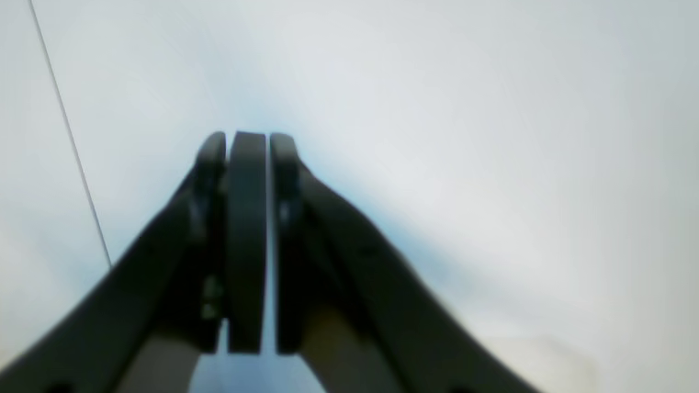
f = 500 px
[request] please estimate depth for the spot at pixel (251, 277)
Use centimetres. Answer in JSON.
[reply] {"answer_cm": 8.8}
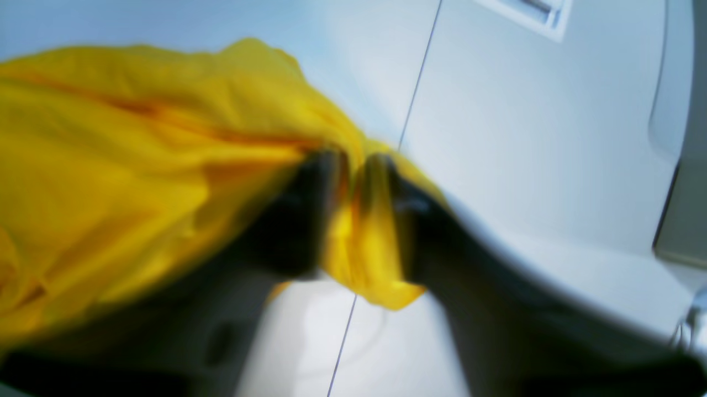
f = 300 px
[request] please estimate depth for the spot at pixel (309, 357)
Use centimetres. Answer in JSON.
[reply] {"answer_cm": 24.1}
